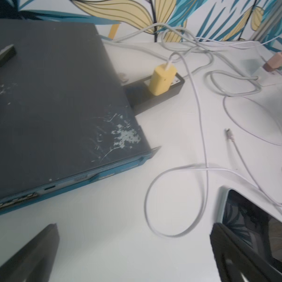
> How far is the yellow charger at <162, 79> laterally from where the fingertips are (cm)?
5.1 cm to the right.
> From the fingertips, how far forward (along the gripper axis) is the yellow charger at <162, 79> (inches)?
9.2 in.
